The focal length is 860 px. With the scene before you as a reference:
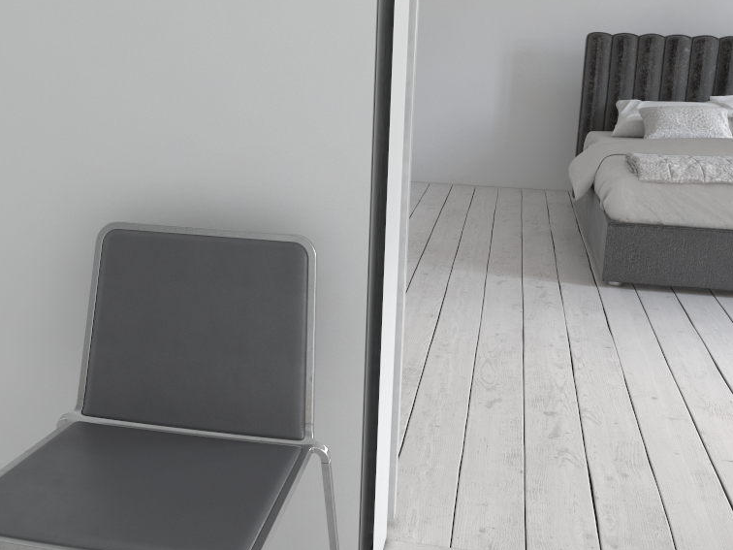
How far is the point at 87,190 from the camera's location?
5.57 feet

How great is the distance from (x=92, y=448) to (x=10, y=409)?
1.63 feet

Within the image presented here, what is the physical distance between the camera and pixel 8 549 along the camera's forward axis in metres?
1.20

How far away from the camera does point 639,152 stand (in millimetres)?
4560

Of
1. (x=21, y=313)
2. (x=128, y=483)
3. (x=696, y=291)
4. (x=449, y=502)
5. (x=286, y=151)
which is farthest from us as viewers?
(x=696, y=291)

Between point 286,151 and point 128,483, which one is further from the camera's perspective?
point 286,151

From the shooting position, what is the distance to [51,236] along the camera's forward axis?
5.70 feet

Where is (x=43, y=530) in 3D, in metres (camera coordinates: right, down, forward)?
(-0.46, 0.36, 1.22)

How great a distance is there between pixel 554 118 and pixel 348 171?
16.5 ft

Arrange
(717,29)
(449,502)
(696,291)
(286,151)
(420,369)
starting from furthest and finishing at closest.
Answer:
1. (717,29)
2. (696,291)
3. (420,369)
4. (449,502)
5. (286,151)

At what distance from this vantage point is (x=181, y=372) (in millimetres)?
1571

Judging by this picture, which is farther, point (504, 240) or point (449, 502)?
point (504, 240)

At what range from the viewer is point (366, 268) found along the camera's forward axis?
1.64m

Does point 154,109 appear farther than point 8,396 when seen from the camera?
No

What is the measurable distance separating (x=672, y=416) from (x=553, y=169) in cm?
393

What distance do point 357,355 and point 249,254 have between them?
12.3 inches

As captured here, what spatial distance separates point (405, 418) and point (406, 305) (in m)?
1.11

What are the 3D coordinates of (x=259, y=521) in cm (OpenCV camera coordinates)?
(-16, 36, 127)

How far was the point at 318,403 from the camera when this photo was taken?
1738 millimetres

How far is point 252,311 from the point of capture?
1.55 m

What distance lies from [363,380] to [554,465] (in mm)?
933

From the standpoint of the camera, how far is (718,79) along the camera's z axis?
5.61m

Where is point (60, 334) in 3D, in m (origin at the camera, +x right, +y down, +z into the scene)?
(-0.64, 0.12, 1.80)
